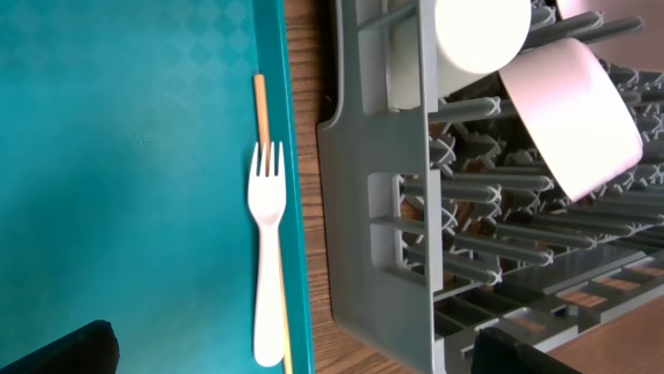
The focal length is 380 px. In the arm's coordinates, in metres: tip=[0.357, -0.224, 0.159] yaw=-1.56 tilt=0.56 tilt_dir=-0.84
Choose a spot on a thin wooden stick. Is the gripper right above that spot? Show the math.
Thin wooden stick: at (261, 88)
Going straight down, the gripper lands at: (187, 238)
Gap right in the image ≈ 0.048 m
Gap up in the image ≈ 0.096 m
Image right, in the arm's axes = (cos(yaw), sin(yaw)) = (cos(-1.56), sin(-1.56)) = (0.011, -1.000)
Image up, in the arm's axes = (-sin(yaw), cos(yaw)) = (1.000, 0.011)
Move = gap right * image right + gap up * image up = 0.048 * (0.011, -1.000) + 0.096 * (1.000, 0.011) = (0.097, -0.047) m
Target = tip + move = (0.357, -0.224) + (0.097, -0.047) = (0.454, -0.271) m
Length of the move = sqrt(0.097^2 + (-0.047)^2) = 0.108 m
Lined up (within 0.02 m)? 0.108 >= 0.02, so no
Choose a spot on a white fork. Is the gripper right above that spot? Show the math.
White fork: at (268, 197)
Going straight down, the gripper lands at: (187, 238)
Gap right in the image ≈ 0.050 m
Gap up in the image ≈ 0.025 m
Image right, in the arm's axes = (cos(yaw), sin(yaw)) = (cos(-1.56), sin(-1.56)) = (0.011, -1.000)
Image up, in the arm's axes = (-sin(yaw), cos(yaw)) = (1.000, 0.011)
Move = gap right * image right + gap up * image up = 0.050 * (0.011, -1.000) + 0.025 * (1.000, 0.011) = (0.026, -0.050) m
Target = tip + move = (0.357, -0.224) + (0.026, -0.050) = (0.383, -0.274) m
Length of the move = sqrt(0.026^2 + (-0.050)^2) = 0.056 m
Lined up (within 0.02 m)? 0.056 >= 0.02, so no
